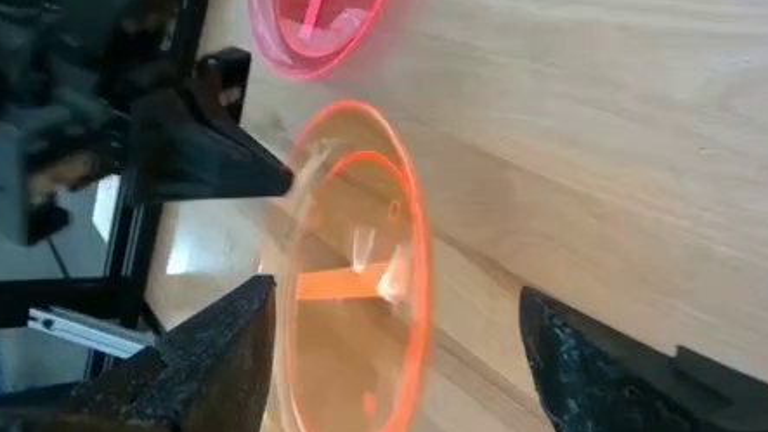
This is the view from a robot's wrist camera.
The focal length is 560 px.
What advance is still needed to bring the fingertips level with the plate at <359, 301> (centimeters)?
19.7 centimeters
